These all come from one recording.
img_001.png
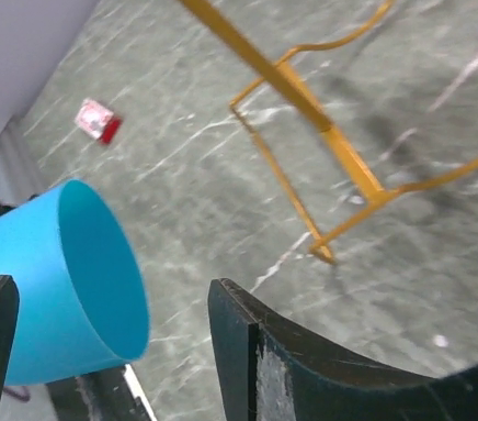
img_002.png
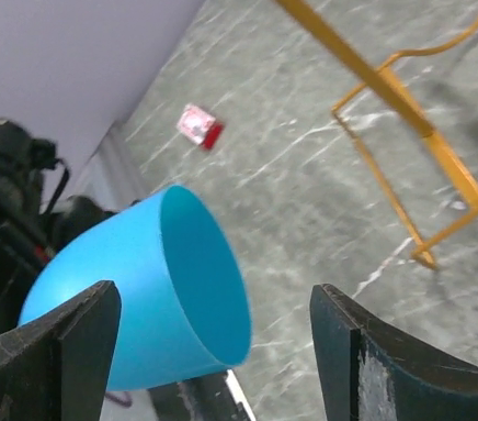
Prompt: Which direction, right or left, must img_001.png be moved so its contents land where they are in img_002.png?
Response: right

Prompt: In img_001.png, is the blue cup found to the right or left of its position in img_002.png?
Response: left

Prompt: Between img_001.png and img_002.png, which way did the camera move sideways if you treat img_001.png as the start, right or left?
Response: left

